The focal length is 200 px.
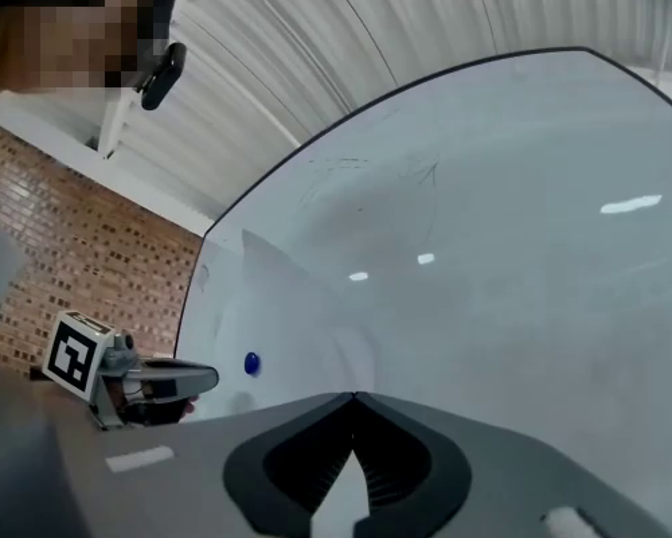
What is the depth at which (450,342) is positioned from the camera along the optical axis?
11.7 centimetres

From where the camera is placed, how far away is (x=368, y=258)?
0.191 meters

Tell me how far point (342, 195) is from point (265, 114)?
1.617 m

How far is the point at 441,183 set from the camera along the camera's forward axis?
6.98 inches

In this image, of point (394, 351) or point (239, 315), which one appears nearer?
point (394, 351)

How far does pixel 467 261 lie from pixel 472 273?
0.011m

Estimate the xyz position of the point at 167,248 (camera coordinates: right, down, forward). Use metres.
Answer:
(-1.534, -0.227, 1.594)

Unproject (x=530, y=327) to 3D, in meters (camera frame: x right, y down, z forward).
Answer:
(0.119, 0.033, 0.090)

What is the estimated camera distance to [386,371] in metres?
0.135

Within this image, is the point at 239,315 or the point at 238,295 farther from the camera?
the point at 238,295

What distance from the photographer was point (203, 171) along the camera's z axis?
1715 mm

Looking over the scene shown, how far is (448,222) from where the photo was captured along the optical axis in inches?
6.16

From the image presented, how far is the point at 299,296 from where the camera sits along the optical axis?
0.229 meters

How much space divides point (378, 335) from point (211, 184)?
231.7cm

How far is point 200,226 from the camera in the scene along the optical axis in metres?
1.956

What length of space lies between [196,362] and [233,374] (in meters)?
0.183

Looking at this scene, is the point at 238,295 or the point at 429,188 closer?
the point at 429,188

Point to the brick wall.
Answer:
(84, 264)
